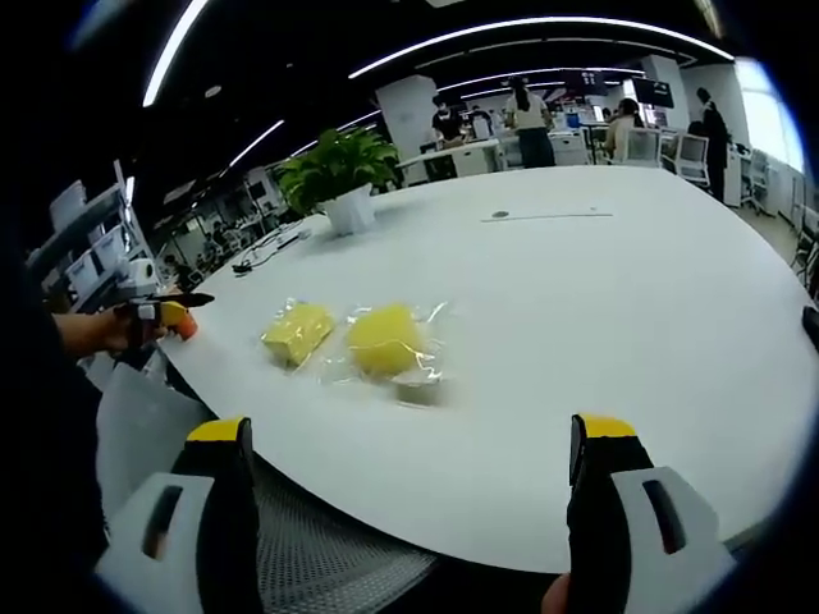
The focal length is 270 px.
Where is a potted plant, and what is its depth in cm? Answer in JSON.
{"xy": [330, 179], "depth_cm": 68.3}
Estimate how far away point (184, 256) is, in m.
4.493
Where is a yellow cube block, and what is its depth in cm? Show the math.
Position in the image: (385, 342)
Edge pixels: (354, 356), (417, 328)
Span in the image = sqrt((417 - 354)^2 + (356 - 328)^2) = 69 px
Actual span: about 7.2 cm
Distance = focal length * actual span / span in the image = 270 * 7.2 / 69 = 28.2 cm
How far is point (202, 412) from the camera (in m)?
0.310
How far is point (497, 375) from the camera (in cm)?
23.0
